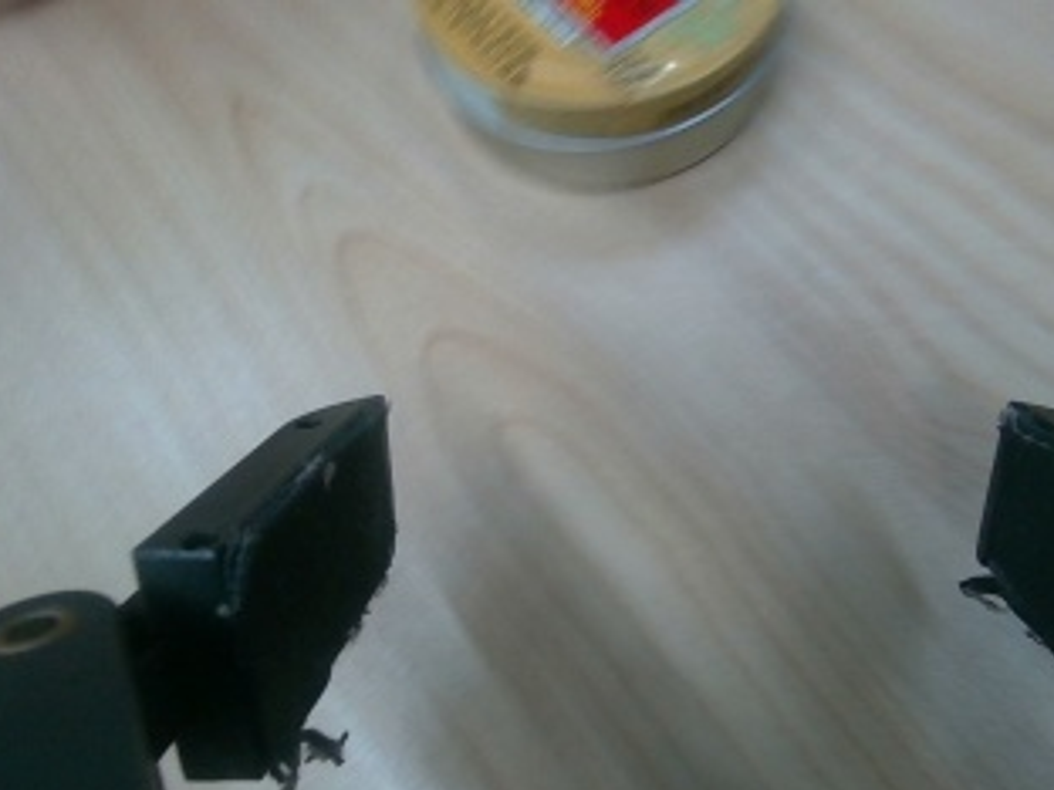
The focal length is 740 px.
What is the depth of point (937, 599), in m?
0.113
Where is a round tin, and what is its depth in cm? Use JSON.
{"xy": [606, 89], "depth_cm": 12.1}
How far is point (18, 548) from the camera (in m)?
0.125
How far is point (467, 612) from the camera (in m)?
0.117
